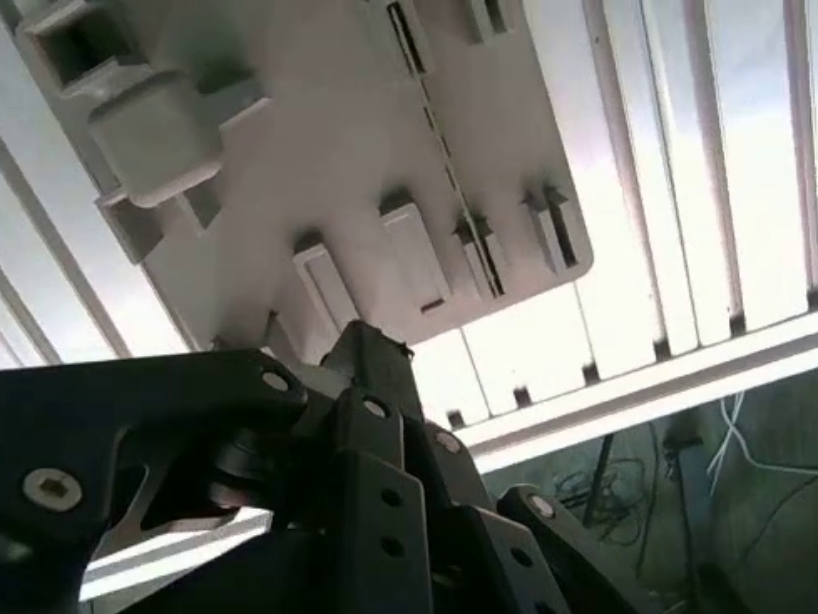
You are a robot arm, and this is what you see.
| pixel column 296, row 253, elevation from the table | 1.7cm. |
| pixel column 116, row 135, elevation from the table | 14.4cm. |
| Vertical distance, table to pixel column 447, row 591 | 26.6cm. |
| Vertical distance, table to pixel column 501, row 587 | 27.0cm. |
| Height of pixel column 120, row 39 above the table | 1.6cm. |
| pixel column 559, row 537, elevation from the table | 24.6cm. |
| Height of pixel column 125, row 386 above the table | 25.1cm. |
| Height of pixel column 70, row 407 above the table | 26.0cm. |
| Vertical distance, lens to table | 33.5cm. |
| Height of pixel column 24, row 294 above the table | 0.0cm. |
